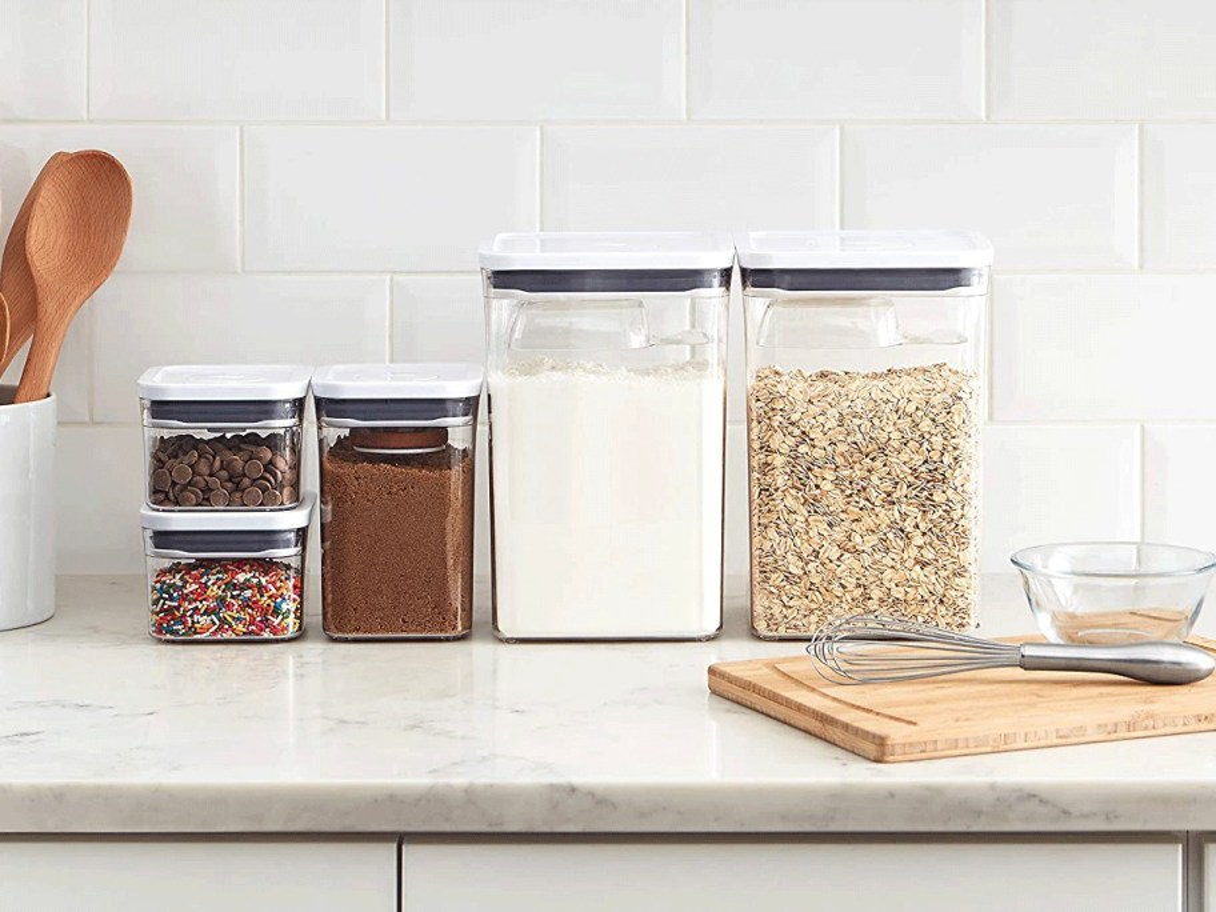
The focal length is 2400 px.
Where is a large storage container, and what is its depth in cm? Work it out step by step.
Position in the image: (608, 434)
Endpoints: (608, 234), (608, 638)
Apparent size = 638 - 234 = 404 px
True size ≈ 24.8 cm
Depth = focal length × true size / apparent size = 2400 × 24.8 / 404 = 147.3 cm
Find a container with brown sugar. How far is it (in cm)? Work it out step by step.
Position in the image: (398, 499)
Endpoints: (398, 366), (398, 638)
Apparent size = 638 - 366 = 272 px
True size ≈ 16.8 cm
Depth = focal length × true size / apparent size = 2400 × 16.8 / 272 = 148.2 cm
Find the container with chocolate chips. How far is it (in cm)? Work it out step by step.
Position in the image: (223, 436)
Endpoints: (144, 443), (302, 428)
Apparent size = √((302 - 144)² + (443 - 428)²) = 159 px
True size ≈ 9.8 cm
Depth = focal length × true size / apparent size = 2400 × 9.8 / 159 = 147.9 cm
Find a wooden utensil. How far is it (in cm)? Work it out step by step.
Position in the image: (72, 251)
Endpoints: (30, 400), (99, 152)
Apparent size = √((99 - 30)² + (400 - 152)²) = 257 px
True size ≈ 17.5 cm
Depth = focal length × true size / apparent size = 2400 × 17.5 / 257 = 163.4 cm
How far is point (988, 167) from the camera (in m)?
1.697
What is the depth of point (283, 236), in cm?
169.8
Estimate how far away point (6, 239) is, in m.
1.677
